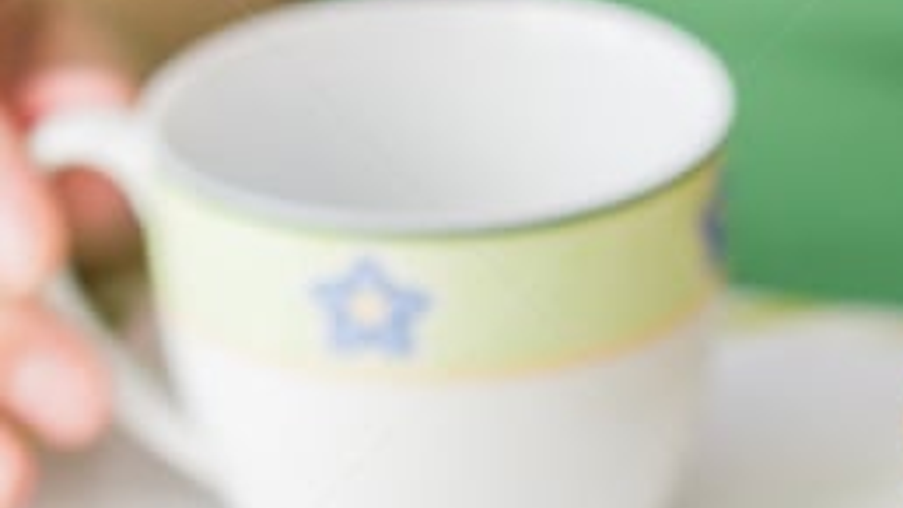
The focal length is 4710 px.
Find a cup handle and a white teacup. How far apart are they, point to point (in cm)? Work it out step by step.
Cup handle: at (75, 306), depth ≈ 72.7 cm
White teacup: at (425, 289), depth ≈ 66.7 cm
Difference in the image plane ≈ 6.1 cm
Depth difference = 72.7 − 66.7 = 6.0 cm
Straight-line distance = √(difference in the image plane² + depth difference²) = √(6.1² + 6.0²) = 8.6 cm
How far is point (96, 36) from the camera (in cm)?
80.8
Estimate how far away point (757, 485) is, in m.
0.739
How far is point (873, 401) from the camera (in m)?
0.759
